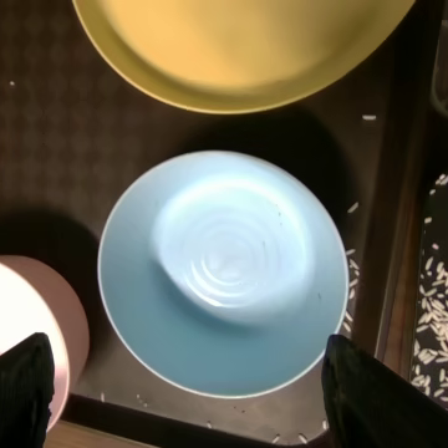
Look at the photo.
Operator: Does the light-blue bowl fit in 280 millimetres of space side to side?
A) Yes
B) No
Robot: A
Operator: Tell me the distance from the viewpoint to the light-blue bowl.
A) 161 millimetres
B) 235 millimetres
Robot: B
